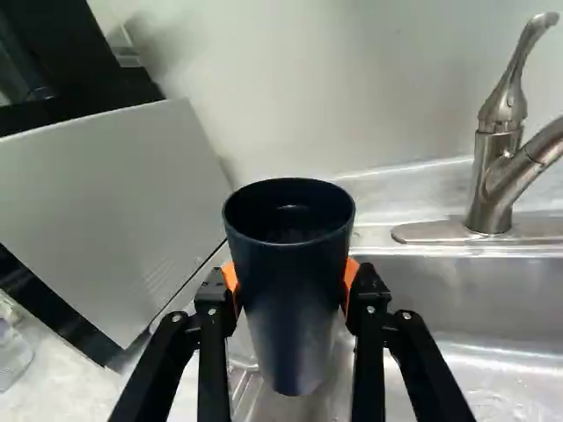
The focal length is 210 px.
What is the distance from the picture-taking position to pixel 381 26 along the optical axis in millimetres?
313

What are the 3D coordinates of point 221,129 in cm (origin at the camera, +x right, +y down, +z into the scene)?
(-16.3, -21.5, 50.5)

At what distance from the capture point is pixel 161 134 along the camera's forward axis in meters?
0.362

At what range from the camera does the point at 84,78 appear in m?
0.292

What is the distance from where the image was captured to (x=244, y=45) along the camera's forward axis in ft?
1.278

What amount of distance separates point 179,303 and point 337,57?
50.5 cm

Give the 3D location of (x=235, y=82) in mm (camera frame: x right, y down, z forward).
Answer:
(-111, -284, 434)

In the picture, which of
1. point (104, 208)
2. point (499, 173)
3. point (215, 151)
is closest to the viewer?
point (499, 173)

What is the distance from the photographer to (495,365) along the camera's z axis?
32.7 centimetres

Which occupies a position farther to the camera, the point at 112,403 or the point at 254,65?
the point at 254,65

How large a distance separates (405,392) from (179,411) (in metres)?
0.346

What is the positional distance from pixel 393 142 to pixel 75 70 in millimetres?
515

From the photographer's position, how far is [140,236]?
325 mm

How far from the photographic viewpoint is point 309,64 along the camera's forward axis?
0.373 metres

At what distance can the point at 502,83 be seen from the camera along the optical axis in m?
0.225

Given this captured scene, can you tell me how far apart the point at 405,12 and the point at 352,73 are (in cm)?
10.1

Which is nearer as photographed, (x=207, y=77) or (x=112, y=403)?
(x=112, y=403)
